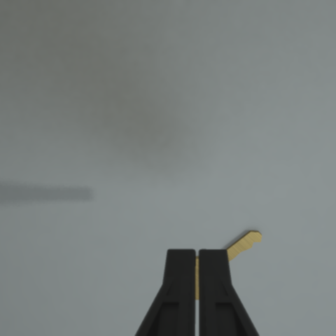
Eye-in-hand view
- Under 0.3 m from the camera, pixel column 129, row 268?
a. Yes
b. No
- a
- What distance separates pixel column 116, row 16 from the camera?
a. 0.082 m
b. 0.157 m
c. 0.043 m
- b
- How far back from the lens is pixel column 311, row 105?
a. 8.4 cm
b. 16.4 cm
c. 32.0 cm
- b
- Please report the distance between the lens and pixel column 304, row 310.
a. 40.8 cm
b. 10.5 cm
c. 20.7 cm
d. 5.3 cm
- c
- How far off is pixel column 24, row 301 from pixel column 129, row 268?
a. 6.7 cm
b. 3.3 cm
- a
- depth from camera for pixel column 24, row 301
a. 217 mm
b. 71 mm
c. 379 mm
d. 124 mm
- a
